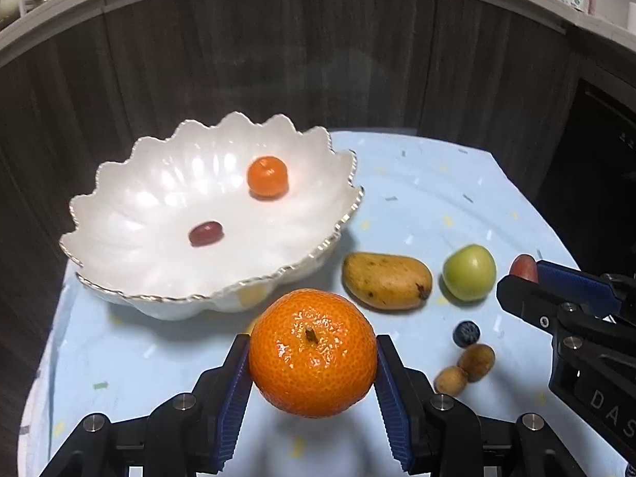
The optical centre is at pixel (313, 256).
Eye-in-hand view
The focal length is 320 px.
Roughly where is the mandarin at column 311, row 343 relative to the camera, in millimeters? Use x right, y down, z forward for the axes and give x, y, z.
(0, 25, 95)
